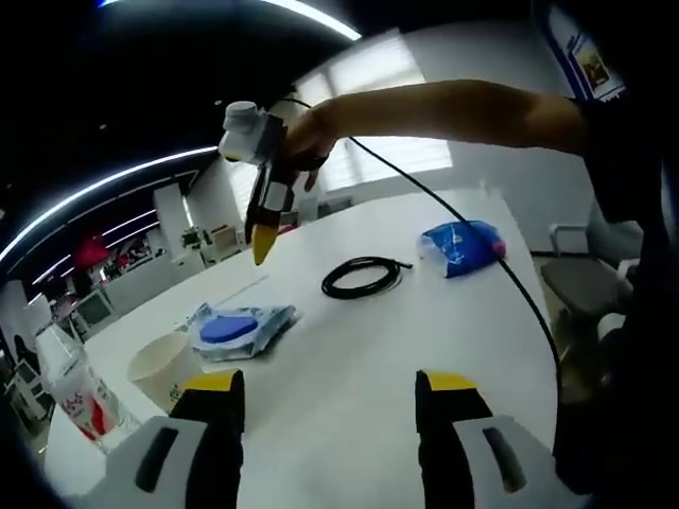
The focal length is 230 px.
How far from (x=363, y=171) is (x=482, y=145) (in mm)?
1426

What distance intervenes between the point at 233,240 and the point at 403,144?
8.539 feet

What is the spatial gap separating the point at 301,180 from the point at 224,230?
1357mm

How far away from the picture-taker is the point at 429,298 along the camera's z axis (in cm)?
26.9

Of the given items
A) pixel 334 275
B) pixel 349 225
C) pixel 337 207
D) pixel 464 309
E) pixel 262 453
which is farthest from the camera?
pixel 337 207

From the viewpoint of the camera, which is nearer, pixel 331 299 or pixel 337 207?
pixel 331 299

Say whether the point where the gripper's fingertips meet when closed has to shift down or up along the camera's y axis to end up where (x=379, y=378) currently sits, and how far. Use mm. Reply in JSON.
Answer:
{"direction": "down", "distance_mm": 44}

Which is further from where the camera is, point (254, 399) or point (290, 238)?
point (290, 238)

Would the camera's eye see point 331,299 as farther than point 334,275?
No

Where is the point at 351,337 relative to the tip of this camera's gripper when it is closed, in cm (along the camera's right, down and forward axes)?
(2.0, 2.6, 11.7)

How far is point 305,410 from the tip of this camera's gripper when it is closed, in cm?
7.9

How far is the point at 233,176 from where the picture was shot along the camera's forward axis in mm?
4209

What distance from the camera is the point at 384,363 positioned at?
190mm

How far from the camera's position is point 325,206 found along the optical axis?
242.0cm

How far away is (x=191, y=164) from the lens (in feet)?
14.803

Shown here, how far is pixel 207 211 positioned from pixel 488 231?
6544 mm

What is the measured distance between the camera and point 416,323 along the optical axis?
0.231 metres

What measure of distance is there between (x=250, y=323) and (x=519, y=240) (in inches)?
20.09

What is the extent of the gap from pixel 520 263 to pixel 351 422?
0.328 meters

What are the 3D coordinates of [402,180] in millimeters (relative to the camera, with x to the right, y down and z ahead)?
(732, -957, 2257)

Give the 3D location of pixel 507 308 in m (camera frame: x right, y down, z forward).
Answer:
(0.192, 0.044, 0.195)

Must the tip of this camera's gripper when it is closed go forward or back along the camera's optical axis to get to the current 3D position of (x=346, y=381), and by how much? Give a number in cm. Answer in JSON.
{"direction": "forward", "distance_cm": 5.8}

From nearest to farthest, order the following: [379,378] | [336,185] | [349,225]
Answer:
[379,378] → [349,225] → [336,185]

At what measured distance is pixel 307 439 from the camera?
0.131 meters

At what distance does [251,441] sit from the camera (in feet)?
0.432

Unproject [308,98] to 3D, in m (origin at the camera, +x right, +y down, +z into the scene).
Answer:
(-0.382, -2.373, 2.466)

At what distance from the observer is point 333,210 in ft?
8.122
